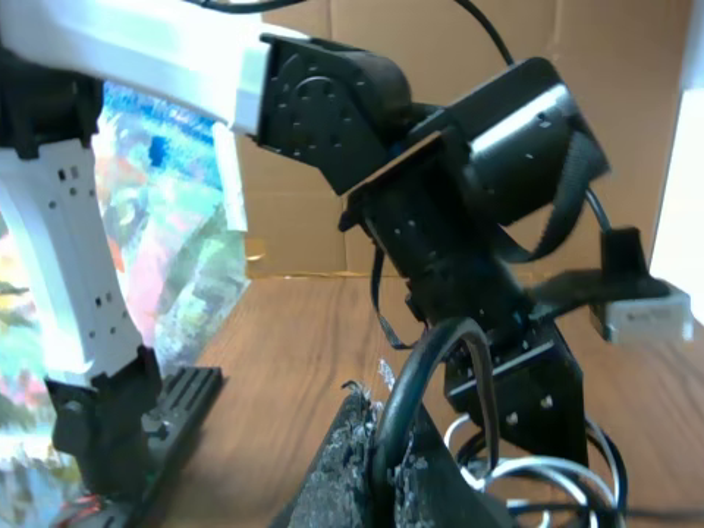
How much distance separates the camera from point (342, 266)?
39.09 inches

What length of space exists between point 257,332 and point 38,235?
0.478m

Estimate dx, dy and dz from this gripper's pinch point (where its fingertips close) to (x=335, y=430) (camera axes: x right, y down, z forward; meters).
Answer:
(-0.007, -0.005, -0.012)

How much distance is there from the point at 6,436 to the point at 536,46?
1.560 m

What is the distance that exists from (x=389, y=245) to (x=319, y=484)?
199 mm

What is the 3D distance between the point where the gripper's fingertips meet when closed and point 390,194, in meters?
0.168

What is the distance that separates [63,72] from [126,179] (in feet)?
2.315

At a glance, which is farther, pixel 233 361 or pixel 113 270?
pixel 233 361

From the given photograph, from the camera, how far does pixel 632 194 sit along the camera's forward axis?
2.823 feet

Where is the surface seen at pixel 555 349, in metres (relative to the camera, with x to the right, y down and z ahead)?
(0.101, 0.043, 0.232)

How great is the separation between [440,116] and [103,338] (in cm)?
33.5

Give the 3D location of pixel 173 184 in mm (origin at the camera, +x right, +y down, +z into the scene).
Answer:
(-359, -162, 977)

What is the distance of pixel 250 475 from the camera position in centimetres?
51.7

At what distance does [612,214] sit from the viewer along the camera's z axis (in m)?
0.880

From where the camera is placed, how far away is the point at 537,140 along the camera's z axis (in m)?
0.212

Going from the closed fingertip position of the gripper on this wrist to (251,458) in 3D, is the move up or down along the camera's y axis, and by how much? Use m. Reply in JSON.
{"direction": "down", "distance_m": 0.184}

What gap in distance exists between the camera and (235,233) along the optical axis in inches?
39.43

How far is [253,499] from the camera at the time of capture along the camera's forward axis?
48.8 cm

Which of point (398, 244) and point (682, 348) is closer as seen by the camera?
point (398, 244)

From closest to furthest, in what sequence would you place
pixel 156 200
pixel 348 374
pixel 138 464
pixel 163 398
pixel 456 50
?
pixel 138 464, pixel 163 398, pixel 348 374, pixel 456 50, pixel 156 200

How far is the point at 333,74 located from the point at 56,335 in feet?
1.032

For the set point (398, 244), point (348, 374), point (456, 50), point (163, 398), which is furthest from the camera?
point (456, 50)

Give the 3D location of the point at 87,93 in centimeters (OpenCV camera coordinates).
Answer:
(-19.5, -12.6, 35.7)

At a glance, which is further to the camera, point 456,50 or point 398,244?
point 456,50

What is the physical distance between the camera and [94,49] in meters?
0.271

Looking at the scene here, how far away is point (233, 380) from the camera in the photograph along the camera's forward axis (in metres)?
0.680

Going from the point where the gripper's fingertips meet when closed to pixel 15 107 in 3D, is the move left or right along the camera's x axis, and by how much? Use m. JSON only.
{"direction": "left", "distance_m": 0.217}
